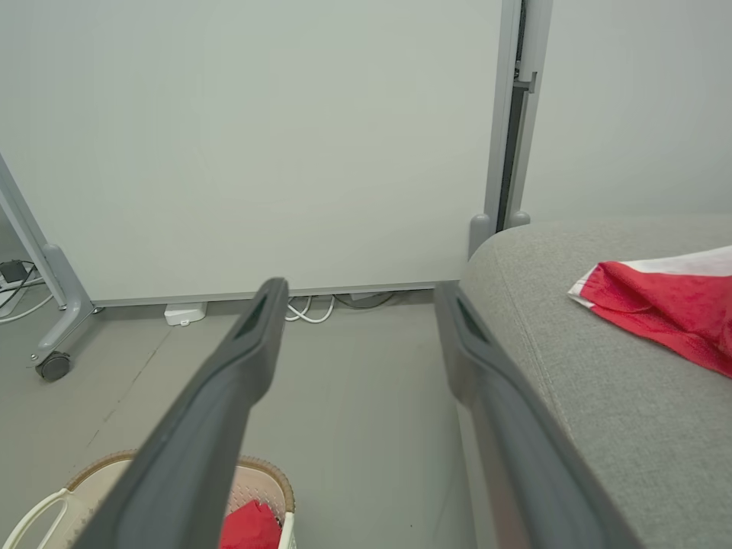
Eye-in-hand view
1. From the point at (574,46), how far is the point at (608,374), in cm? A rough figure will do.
About 56 cm.
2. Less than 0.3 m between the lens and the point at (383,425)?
No
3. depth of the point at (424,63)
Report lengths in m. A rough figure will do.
0.60 m from the camera.
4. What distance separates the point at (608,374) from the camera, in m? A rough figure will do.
Depth: 0.27 m.
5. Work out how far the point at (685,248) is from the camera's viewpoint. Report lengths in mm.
Roughly 370 mm.
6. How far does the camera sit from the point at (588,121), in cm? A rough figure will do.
65 cm or so.
